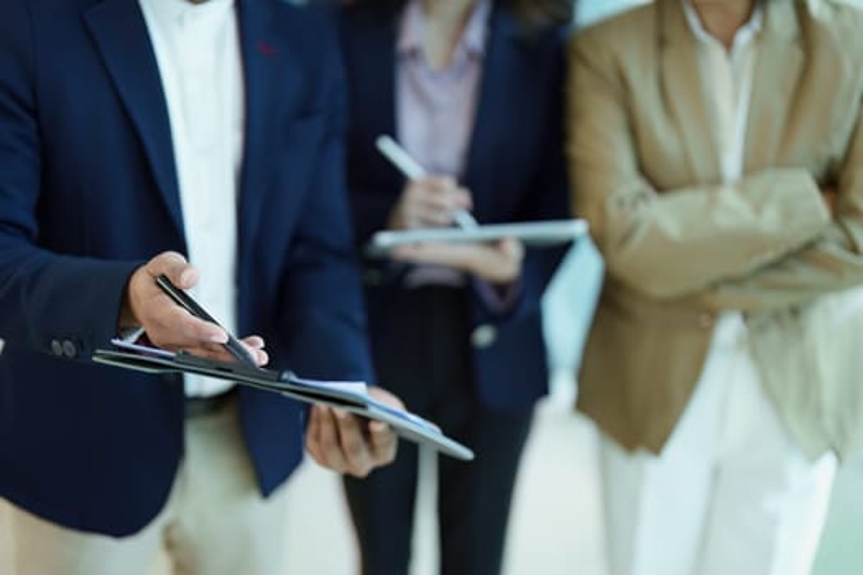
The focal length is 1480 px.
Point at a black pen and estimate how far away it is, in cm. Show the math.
Location: (207, 317)
Edge pixels: (158, 276), (257, 365)
Apparent size = sqrt((257 - 158)^2 + (365 - 276)^2) = 133 px
Real size: about 10.6 cm
Distance from the camera = focal length * real size / apparent size = 1480 * 10.6 / 133 = 118.0 cm
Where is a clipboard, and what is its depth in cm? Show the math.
Location: (286, 386)
Edge pixels: (96, 350), (470, 452)
Apparent size = sqrt((470 - 96)^2 + (452 - 350)^2) = 388 px
Real size: about 31.3 cm
Distance from the camera = focal length * real size / apparent size = 1480 * 31.3 / 388 = 119.4 cm
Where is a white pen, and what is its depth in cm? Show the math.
Location: (416, 173)
Edge pixels: (378, 137), (474, 227)
Apparent size = sqrt((474 - 378)^2 + (227 - 137)^2) = 132 px
Real size: about 15.6 cm
Distance from the camera = focal length * real size / apparent size = 1480 * 15.6 / 132 = 174.9 cm
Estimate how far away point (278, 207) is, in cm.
149.0
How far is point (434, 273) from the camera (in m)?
1.826
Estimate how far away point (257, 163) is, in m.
1.446
